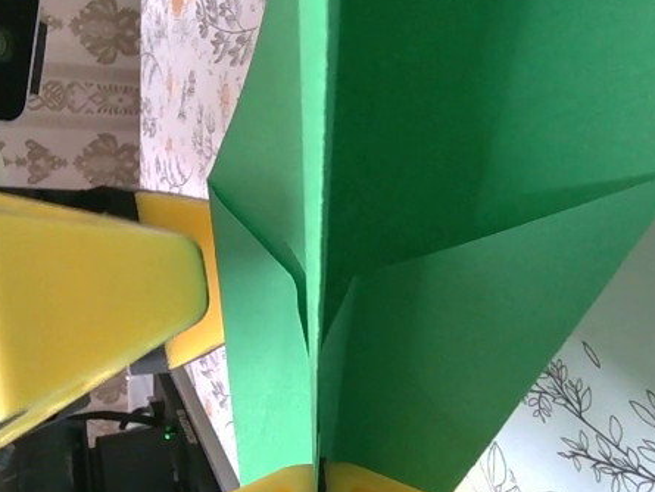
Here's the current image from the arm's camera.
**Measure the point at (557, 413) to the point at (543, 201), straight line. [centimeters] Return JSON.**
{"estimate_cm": 6.0}

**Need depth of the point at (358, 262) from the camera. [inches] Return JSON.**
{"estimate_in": 3.7}

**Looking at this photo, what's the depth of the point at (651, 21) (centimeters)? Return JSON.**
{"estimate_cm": 7.8}

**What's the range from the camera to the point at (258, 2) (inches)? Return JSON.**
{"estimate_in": 10.6}

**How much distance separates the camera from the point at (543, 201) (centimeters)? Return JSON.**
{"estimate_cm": 8.5}

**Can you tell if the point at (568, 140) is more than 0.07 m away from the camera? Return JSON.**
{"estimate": true}

